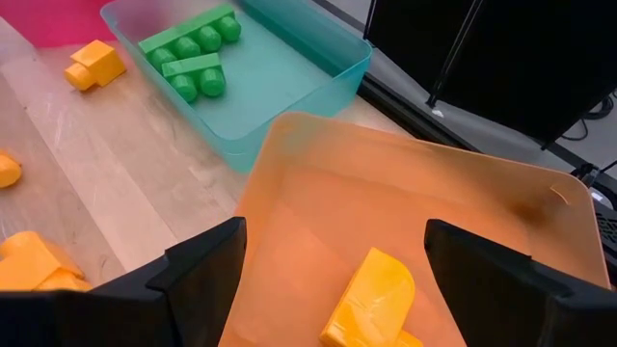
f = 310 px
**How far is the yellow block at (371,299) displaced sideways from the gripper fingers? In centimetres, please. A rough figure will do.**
right by 3

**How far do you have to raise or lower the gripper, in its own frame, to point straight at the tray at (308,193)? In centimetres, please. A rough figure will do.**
down by 7

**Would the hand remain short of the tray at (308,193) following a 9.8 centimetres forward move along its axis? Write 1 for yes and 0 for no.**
1

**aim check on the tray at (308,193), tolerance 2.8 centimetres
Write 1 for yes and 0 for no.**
0

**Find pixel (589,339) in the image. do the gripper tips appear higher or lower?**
higher

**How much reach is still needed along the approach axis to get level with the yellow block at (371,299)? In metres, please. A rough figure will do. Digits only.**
0.06

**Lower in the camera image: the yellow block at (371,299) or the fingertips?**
the yellow block at (371,299)

